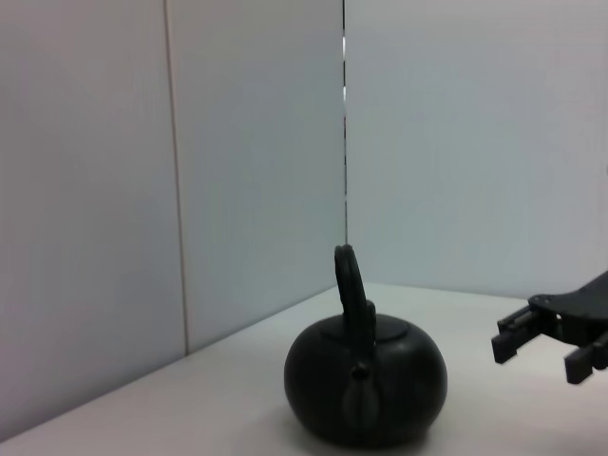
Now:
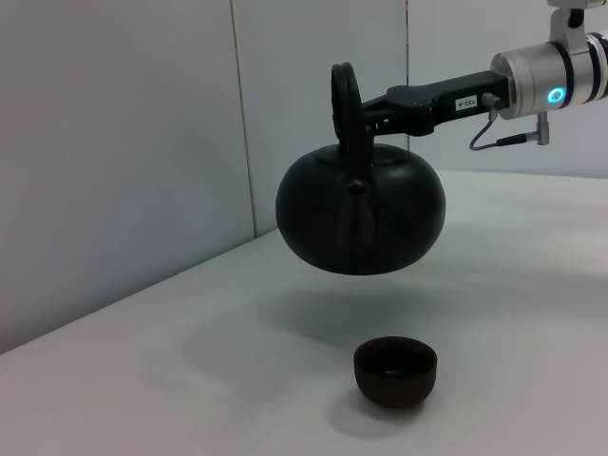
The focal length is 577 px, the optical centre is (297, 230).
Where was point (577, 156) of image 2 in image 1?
[508, 277]
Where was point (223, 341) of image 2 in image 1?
out of view
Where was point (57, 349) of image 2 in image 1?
out of view
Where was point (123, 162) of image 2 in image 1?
[43, 279]
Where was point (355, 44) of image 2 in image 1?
[296, 161]
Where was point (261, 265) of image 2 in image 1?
[190, 391]
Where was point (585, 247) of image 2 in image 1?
[522, 378]
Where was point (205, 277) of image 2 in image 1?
[126, 405]
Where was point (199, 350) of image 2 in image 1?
out of view
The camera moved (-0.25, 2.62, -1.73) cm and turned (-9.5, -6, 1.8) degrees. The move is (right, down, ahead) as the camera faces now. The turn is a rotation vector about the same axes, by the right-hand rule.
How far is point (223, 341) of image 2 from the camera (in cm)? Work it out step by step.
Match in image 1: out of view, so can't triangulate
Estimated depth: about 46.0 cm
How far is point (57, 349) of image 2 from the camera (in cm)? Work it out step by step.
Match in image 1: out of view, so can't triangulate
Estimated depth: about 47.3 cm
